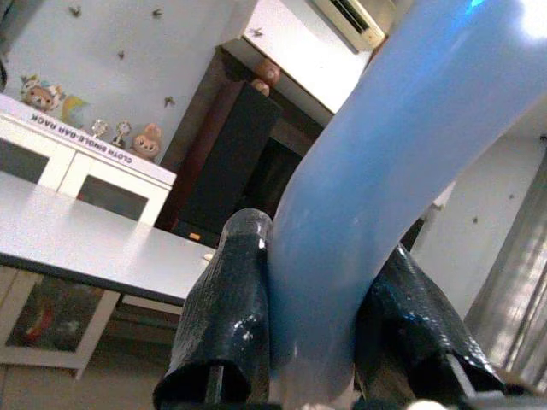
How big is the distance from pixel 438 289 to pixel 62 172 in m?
1.208

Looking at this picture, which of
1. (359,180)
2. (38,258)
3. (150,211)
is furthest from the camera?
(150,211)

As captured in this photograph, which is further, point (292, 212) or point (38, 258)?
point (38, 258)

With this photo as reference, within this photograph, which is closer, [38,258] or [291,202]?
[291,202]

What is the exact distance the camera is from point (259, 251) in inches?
2.78

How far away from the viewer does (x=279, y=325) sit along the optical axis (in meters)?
0.066

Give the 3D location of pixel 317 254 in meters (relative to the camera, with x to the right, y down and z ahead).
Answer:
(0.008, 0.010, 0.062)

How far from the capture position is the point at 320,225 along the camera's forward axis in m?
0.061

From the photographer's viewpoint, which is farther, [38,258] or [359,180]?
[38,258]

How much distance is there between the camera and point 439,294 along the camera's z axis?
6.3 cm

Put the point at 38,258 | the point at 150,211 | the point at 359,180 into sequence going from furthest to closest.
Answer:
the point at 150,211
the point at 38,258
the point at 359,180

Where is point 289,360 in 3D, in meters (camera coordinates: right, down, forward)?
(0.003, 0.032, 0.068)

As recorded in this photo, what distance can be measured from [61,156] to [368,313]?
120.2 centimetres

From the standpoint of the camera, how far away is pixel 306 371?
68 mm

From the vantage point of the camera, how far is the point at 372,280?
0.211 feet

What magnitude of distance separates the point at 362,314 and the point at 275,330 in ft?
0.056

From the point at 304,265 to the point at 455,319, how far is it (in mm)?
27

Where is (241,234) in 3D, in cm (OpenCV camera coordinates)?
(-0.7, 0.7, 7.2)

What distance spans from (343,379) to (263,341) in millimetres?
24

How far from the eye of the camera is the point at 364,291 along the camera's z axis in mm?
64

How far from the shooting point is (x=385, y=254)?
62mm

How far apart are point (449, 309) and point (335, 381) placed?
1.05 inches

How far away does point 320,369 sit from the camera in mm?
68
